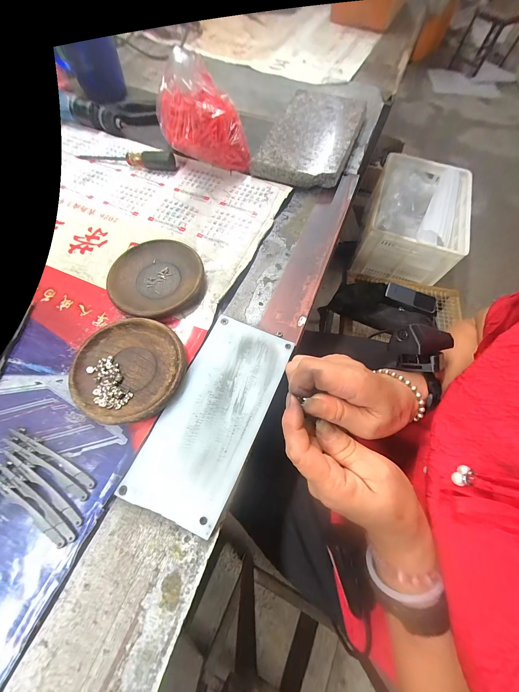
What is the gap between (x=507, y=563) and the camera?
163 mm

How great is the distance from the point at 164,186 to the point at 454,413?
0.484 m

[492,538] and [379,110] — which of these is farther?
[379,110]

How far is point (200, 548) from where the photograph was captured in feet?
0.697

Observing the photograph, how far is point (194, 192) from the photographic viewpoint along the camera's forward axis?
0.390 metres

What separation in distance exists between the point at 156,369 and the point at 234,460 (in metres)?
0.123

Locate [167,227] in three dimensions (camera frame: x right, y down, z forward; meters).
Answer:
(-0.133, -0.170, 0.363)

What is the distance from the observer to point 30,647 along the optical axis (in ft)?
0.616

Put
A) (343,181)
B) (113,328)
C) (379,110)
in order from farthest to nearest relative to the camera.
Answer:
1. (379,110)
2. (343,181)
3. (113,328)

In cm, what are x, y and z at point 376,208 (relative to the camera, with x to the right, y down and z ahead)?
(45.5, -53.5, 97.7)

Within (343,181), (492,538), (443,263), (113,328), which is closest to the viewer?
(492,538)

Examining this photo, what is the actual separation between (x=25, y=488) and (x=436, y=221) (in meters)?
1.345

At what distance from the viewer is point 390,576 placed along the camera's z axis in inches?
7.94

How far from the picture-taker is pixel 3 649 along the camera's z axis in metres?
0.186

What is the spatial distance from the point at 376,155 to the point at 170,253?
5.303 ft

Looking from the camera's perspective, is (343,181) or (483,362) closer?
(483,362)

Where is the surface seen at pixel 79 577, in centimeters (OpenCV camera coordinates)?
(-14.6, 18.8, 20.4)

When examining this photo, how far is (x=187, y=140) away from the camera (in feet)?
1.204

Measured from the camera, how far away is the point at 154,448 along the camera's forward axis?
23.7 centimetres

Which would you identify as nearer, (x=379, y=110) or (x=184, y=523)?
(x=184, y=523)

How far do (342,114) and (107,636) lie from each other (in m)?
0.710

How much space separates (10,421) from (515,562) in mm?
428

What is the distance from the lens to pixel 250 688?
31.0 centimetres
